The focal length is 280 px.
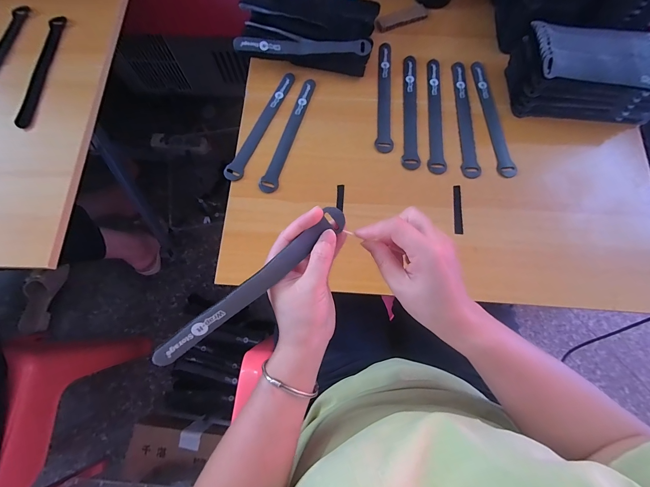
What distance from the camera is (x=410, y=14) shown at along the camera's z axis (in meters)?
0.509

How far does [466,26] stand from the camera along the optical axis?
513 mm

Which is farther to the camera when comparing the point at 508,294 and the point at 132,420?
the point at 132,420

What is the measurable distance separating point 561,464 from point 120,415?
1.017 m

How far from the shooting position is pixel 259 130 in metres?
0.436

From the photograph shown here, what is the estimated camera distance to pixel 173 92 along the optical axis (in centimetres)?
104.9

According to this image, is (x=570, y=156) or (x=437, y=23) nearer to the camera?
(x=570, y=156)

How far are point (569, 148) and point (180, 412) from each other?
3.145 ft

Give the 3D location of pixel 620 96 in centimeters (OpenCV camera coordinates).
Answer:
(42.2, -20.9, 40.4)

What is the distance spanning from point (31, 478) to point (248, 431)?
63.0 cm

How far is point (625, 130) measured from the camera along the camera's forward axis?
44.6 centimetres

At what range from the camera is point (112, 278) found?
34.82 inches

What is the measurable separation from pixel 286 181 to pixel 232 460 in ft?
1.068

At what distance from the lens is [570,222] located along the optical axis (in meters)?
0.401

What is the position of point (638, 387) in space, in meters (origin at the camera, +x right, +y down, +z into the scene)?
(1.000, 0.460, 0.903)

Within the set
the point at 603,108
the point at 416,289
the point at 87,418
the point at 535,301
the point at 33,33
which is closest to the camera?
the point at 416,289

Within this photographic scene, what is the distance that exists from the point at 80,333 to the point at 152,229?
1.277 ft

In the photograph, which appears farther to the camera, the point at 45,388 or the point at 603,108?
the point at 45,388

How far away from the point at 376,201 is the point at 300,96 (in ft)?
0.722

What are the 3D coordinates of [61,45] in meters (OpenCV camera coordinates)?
(-0.428, -0.322, 0.460)

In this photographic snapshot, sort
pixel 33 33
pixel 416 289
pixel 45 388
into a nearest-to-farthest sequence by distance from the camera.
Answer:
pixel 416 289, pixel 33 33, pixel 45 388

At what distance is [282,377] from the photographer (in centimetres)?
25.0

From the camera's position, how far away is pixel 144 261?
0.776 m
